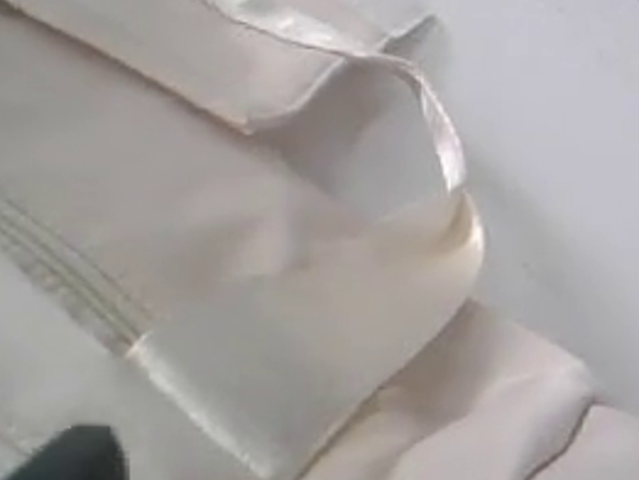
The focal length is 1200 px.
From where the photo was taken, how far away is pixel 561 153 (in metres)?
0.414

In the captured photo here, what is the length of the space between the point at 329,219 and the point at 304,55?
0.076m

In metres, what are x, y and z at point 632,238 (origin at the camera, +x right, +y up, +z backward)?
(0.106, 0.000, -0.398)

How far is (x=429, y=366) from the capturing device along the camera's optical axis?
1.067 ft

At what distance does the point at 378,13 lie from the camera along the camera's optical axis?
43.6 centimetres

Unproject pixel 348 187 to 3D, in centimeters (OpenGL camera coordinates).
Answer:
(1.0, 1.7, -39.0)

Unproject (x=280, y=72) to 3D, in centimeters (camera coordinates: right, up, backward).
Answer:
(-1.3, 5.6, -40.8)

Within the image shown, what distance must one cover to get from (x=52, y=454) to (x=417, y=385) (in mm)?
209

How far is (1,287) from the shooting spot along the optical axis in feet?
0.819

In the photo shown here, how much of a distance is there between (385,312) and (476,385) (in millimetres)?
31

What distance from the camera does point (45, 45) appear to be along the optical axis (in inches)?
15.15

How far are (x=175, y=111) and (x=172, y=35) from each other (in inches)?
1.46

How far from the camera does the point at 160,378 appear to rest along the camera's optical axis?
24.6cm

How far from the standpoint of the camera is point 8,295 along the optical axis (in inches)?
9.79

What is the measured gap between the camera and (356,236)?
0.361 meters

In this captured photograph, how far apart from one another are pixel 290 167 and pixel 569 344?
104 mm

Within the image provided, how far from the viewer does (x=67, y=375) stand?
240 millimetres

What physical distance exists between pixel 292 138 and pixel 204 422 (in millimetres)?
165
